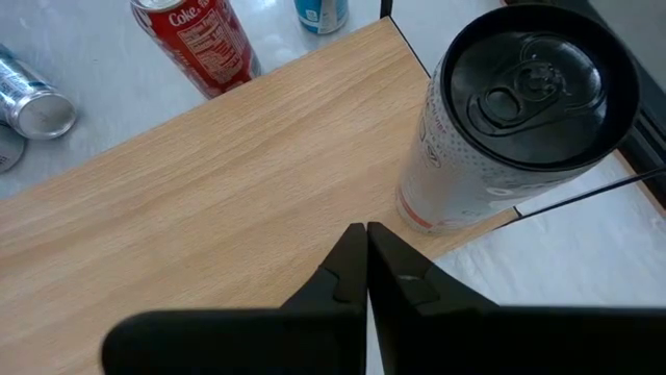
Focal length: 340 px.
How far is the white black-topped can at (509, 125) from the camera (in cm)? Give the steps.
Physical size ≈ 5.9 cm
Endpoints: (463, 29), (542, 193)
Size in the image = √((542 - 463)² + (193 - 29)²) = 182 px
Distance from the camera = focal length × physical size / size in the image = 340 × 5.9 / 182 = 11.0 cm
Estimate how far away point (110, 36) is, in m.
0.37
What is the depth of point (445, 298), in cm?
6.2
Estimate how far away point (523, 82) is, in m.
0.10
